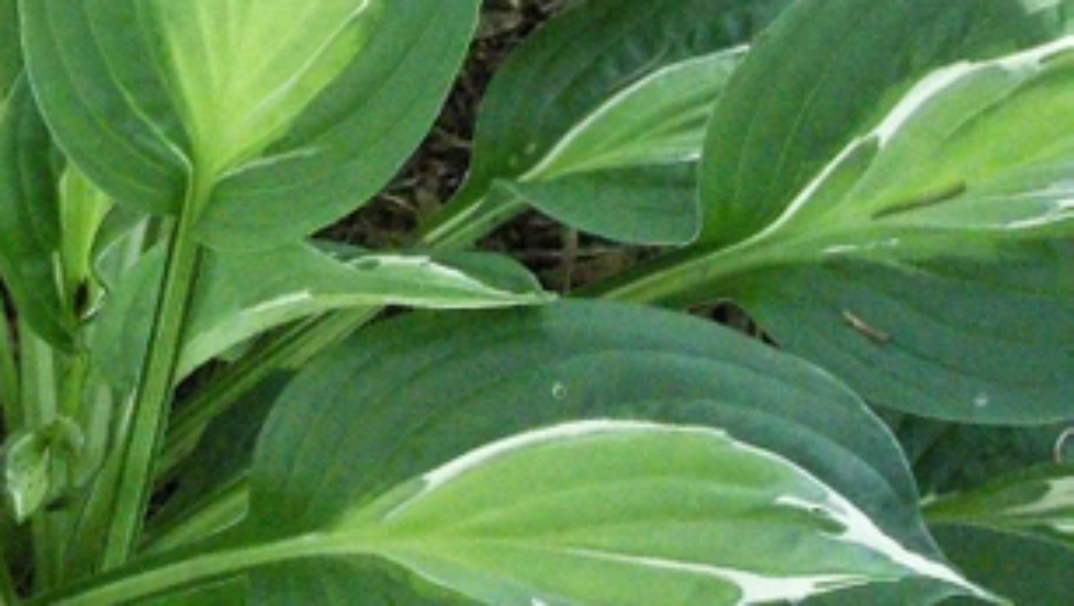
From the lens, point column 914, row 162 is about 567 millimeters away.
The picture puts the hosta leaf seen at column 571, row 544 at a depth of 517 millimeters.
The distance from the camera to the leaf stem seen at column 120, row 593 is 561 millimeters.
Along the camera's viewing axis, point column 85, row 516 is 612 millimeters out.
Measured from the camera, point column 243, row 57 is 509 millimeters away.
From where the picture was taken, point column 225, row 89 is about 513 millimeters away.
